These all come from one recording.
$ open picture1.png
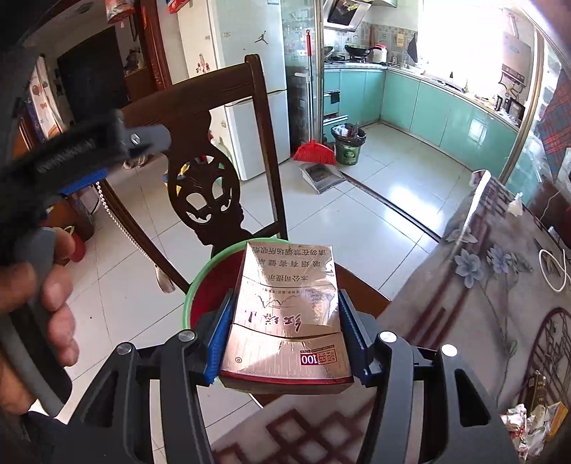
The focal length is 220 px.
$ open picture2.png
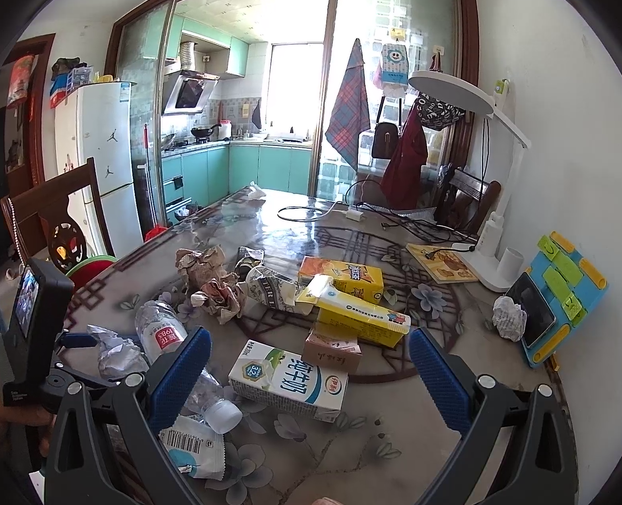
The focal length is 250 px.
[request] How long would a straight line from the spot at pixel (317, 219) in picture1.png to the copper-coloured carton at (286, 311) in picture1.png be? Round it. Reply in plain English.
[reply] The distance separating the spot at pixel (317, 219) in picture1.png and the copper-coloured carton at (286, 311) in picture1.png is roughly 126 cm.
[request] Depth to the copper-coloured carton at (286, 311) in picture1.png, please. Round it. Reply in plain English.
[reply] The z-distance from the camera to the copper-coloured carton at (286, 311) in picture1.png is 10 cm.
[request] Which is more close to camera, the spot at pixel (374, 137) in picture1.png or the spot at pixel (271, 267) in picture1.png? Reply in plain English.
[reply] The nearer to the camera, of the spot at pixel (374, 137) in picture1.png and the spot at pixel (271, 267) in picture1.png, is the spot at pixel (271, 267) in picture1.png.
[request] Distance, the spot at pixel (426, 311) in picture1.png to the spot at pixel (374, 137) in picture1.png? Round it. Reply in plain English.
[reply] distance from the spot at pixel (426, 311) in picture1.png to the spot at pixel (374, 137) in picture1.png is roughly 230 cm
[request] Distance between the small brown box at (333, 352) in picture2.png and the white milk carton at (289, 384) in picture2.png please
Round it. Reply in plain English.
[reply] The distance separating the small brown box at (333, 352) in picture2.png and the white milk carton at (289, 384) in picture2.png is roughly 5 cm.
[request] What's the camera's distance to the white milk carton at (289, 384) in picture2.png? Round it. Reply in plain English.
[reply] In camera coordinates, the white milk carton at (289, 384) in picture2.png has a depth of 20 cm.
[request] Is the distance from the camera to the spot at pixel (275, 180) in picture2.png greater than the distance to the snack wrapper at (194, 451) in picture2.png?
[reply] Yep
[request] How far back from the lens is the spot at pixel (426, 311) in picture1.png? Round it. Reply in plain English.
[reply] The camera is separated from the spot at pixel (426, 311) in picture1.png by 21 cm.
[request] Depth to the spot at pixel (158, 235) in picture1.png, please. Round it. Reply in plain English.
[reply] The depth of the spot at pixel (158, 235) in picture1.png is 134 cm.
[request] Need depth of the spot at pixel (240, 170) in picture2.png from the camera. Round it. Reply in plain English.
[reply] The distance from the camera to the spot at pixel (240, 170) in picture2.png is 288 cm.
